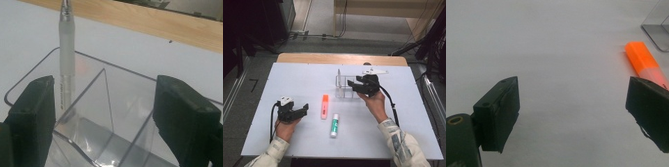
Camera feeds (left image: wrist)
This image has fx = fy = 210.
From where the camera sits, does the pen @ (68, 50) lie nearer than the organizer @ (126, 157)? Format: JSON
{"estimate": false}
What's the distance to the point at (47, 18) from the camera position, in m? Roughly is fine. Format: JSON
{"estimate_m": 0.39}
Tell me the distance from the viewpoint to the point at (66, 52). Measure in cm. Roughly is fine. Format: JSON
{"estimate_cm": 15}
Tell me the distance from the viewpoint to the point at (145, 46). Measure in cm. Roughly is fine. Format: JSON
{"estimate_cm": 31}
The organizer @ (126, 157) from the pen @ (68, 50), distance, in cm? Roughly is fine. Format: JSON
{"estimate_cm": 8}
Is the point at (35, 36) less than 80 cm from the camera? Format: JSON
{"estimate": true}
